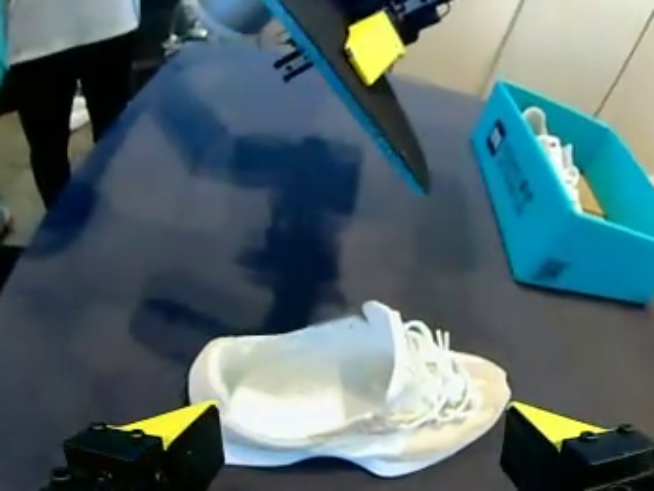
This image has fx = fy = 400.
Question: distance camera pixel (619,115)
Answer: Depth: 195.3cm.

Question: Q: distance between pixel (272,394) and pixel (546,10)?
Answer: It's about 233.1cm.

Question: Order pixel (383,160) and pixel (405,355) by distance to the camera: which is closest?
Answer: Pixel (405,355) is the nearer one.

